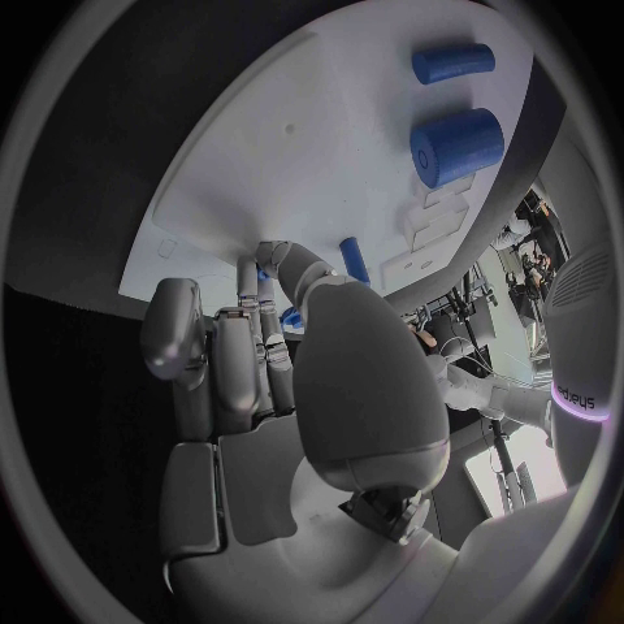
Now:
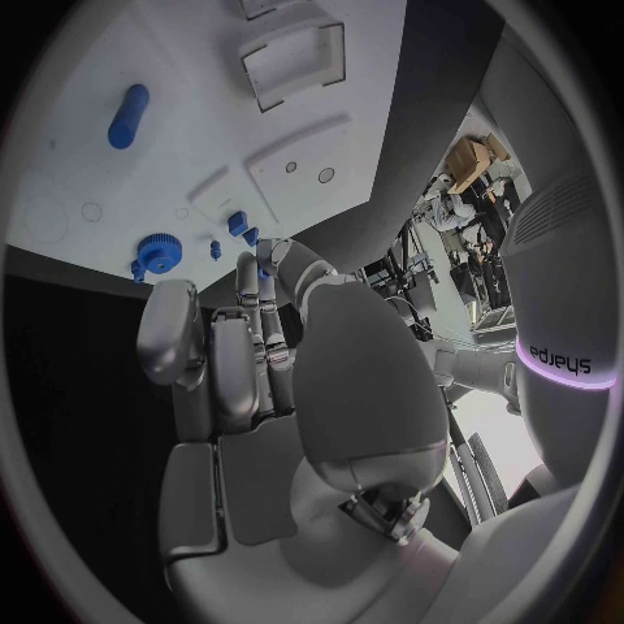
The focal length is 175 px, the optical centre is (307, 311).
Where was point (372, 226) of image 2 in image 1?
[444, 276]
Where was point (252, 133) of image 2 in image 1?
[393, 247]
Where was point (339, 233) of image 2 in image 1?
[420, 285]
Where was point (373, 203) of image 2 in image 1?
[449, 264]
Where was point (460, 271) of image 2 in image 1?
[518, 293]
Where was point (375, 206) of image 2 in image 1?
[449, 265]
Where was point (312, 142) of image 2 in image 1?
[424, 248]
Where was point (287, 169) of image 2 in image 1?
[405, 263]
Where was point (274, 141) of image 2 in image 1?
[403, 249]
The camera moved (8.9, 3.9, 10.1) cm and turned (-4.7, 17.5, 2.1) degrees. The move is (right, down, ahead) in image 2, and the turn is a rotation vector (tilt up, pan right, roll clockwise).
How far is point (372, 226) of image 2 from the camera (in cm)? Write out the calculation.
Match in image 1: (444, 276)
Lens distortion: too large to triangulate
Depth by eye ≈ 39.6 cm
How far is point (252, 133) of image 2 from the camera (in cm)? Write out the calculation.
Match in image 1: (393, 247)
Lens distortion: too large to triangulate
Depth by eye ≈ 11.7 cm
